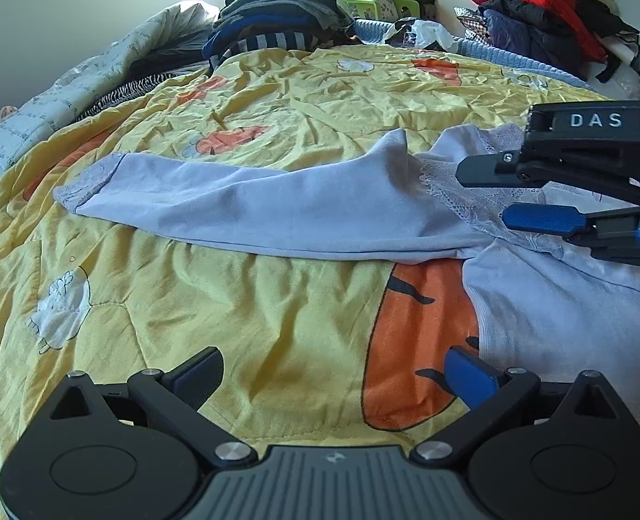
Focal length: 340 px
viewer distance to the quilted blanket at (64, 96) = 60.6 cm
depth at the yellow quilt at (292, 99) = 39.3 cm
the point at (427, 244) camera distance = 19.5 cm
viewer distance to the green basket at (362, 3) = 158.0 cm
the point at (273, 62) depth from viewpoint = 51.5 cm
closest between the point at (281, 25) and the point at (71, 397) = the point at (71, 397)
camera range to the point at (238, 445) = 6.1 cm
